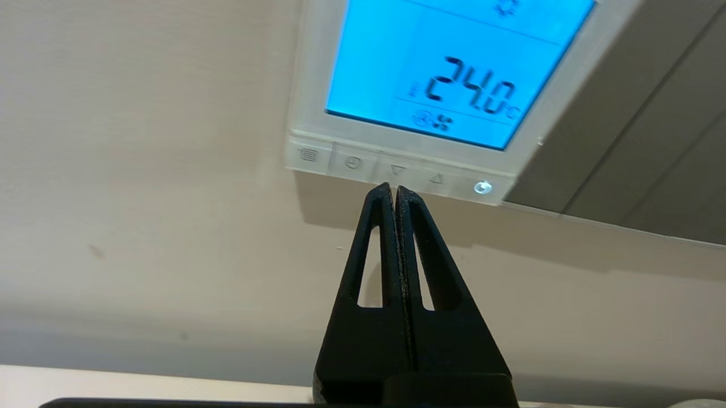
Give the 3D distance separating the surface at (704,56) and the surface at (63,228). (in millimetres)
265 millimetres
How far is the surface at (661,154) to the surface at (421,178)? (in millimetres)
90 millimetres
please estimate depth for the surface at (437,358)
(in millimetres)
71 millimetres
From this vantage point, how far off is the surface at (421,178)? (in millimetres)
138 millimetres
Is the surface at (661,154) nearer the camera than the surface at (436,59), or is it the reverse?
The surface at (436,59)
What is the distance between the surface at (436,59) and the surface at (437,358), measured point to point? (in millimetres)
83 millimetres
